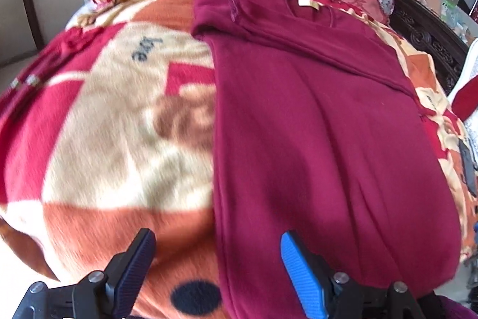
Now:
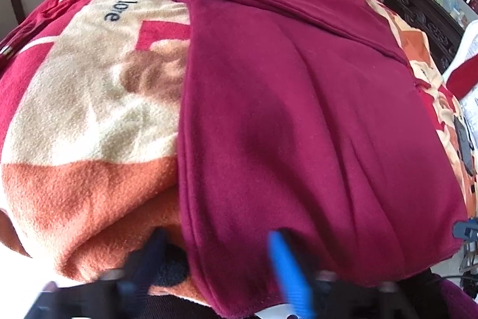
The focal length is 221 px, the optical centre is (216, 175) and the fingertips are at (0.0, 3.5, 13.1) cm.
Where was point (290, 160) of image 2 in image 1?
[308, 209]
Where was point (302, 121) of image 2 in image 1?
[317, 169]
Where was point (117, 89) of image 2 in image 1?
[152, 136]
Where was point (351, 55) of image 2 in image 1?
[362, 94]
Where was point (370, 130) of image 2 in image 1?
[378, 172]
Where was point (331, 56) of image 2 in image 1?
[343, 98]
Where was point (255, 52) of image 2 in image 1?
[276, 101]
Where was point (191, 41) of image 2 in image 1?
[217, 89]
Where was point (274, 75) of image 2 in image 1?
[293, 125]
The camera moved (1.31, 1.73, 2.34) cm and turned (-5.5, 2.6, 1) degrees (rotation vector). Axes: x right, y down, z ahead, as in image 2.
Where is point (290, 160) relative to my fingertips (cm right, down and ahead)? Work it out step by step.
Same point in image 1: (308, 209)
Lens distortion: too large to triangulate
Estimated depth ≈ 13.6 cm
Right of the camera ≈ 4.7 cm
Down from the camera ≈ -1.0 cm
From the fingertips = (right, down, depth) - fingertips = (4.7, -1.0, 13.6) - (0.0, 3.5, 13.1) = (4.7, -4.5, 0.5) cm
Would closing now pinch that exact spot? no
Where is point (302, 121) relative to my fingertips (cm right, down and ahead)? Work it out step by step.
Same point in image 1: (317, 169)
Lens distortion: too large to triangulate
Estimated depth ≈ 14.7 cm
Right of the camera ≈ 6.1 cm
Down from the camera ≈ -3.9 cm
From the fingertips = (right, down, depth) - fingertips = (6.1, -3.9, 14.7) - (0.0, 3.5, 13.1) = (6.1, -7.4, 1.6) cm
Would closing now pinch that exact spot? no
